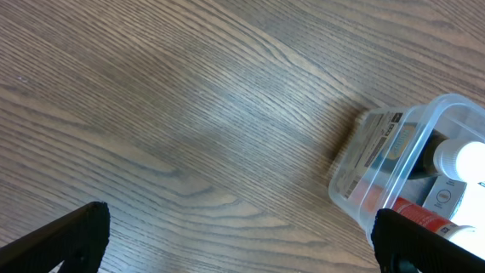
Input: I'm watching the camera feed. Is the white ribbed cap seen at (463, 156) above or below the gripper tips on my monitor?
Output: Above
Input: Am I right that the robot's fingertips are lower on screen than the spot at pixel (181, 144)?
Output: Yep
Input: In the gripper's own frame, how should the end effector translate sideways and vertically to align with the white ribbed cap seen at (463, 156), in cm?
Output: Right: 15.3 centimetres, down: 3.2 centimetres
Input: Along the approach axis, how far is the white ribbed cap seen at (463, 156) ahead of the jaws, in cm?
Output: Roughly 8.7 centimetres
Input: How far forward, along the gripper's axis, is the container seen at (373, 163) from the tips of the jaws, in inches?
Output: Roughly 4.8 inches
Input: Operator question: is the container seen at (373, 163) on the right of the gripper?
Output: Yep
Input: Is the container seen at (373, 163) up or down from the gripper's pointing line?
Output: Down
